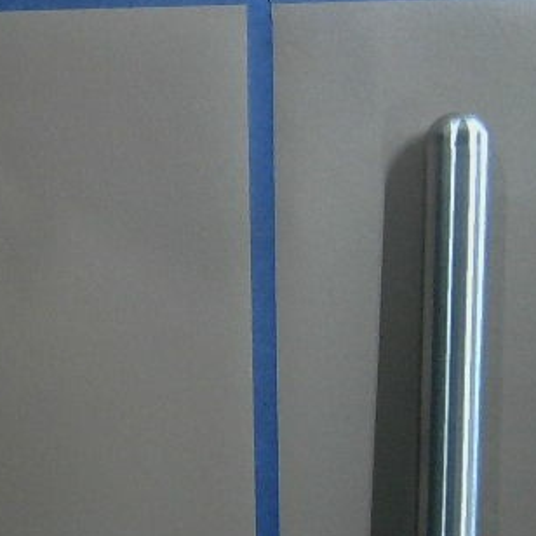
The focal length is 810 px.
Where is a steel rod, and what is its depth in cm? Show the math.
Pixel: (455, 381)
Endpoints: (421, 385), (483, 386)
Size in the image = √((483 - 421)² + (386 - 385)²) = 62 px
True size ≈ 2.4 cm
Distance from the camera = focal length · true size / size in the image = 810 · 2.4 / 62 = 31.4 cm
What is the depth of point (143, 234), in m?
0.322
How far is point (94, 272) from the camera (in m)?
0.324
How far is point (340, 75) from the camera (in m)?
0.316
